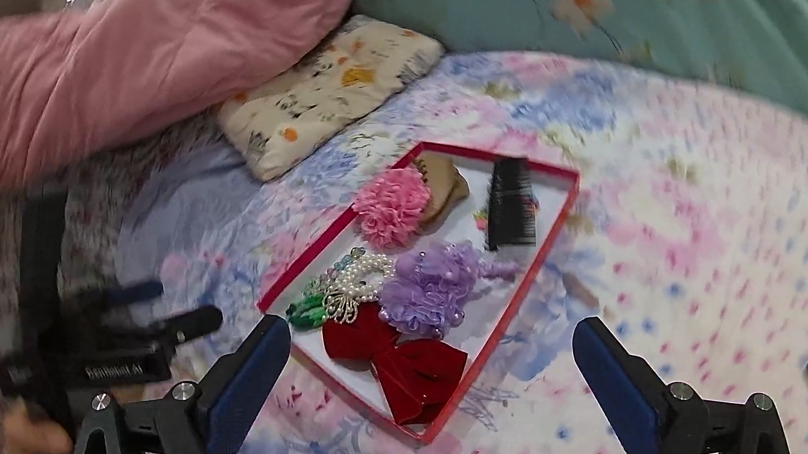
(1) What's the distance to the shallow red box from the camera position? Use cm. Leave out the unit.
Solution: 29.6
(2) Edge to edge, how wide is the black comb? Use cm. Leave out the unit.
Solution: 4.8
(3) What's the distance to the red velvet bow from the camera position? Use cm. Leave out the unit.
Solution: 24.3
(4) What's nearer the camera in this picture, the purple flower at column 433, row 291 or the black comb?
Solution: purple flower
(5) Who's closer to the camera, the silver brooch or the pink ruffled flower at column 391, row 213?
Solution: silver brooch
